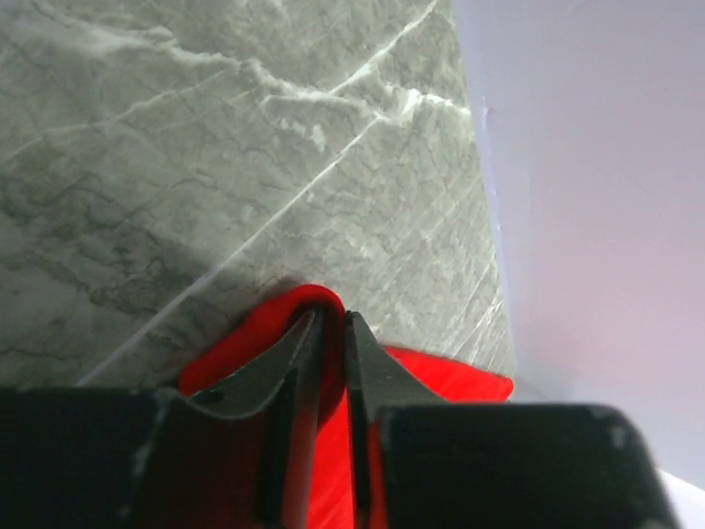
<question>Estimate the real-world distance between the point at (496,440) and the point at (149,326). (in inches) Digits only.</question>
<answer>3.8</answer>
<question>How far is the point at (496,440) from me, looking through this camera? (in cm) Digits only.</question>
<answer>3.2</answer>
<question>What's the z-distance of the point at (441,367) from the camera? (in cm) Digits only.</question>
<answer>30.8</answer>
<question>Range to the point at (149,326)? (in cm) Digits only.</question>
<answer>10.6</answer>
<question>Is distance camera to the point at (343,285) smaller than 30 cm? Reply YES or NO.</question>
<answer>YES</answer>
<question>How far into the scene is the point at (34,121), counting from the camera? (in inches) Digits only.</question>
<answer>2.9</answer>
